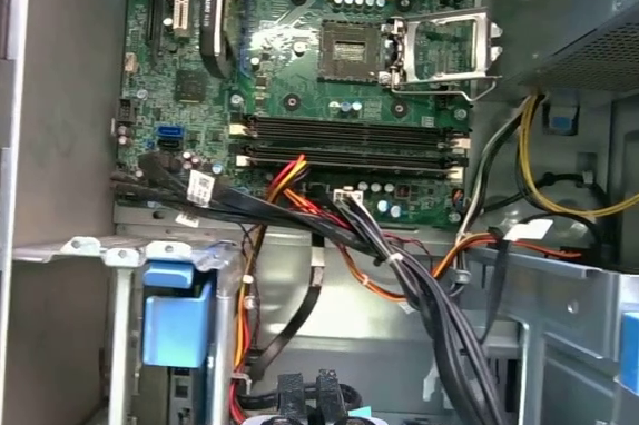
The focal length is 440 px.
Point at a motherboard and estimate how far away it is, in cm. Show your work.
Pixel: (341, 52)
Endpoints: (126, 51), (476, 87)
Size in pixels = sqrt((476 - 126)**2 + (87 - 51)**2) = 352 px
Physical size ~ 24.0 cm
Distance from the camera = focal length * physical size / size in pixels = 440 * 24.0 / 352 = 30.0 cm
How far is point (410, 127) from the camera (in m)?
0.30
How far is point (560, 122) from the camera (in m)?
0.32
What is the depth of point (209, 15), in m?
0.24
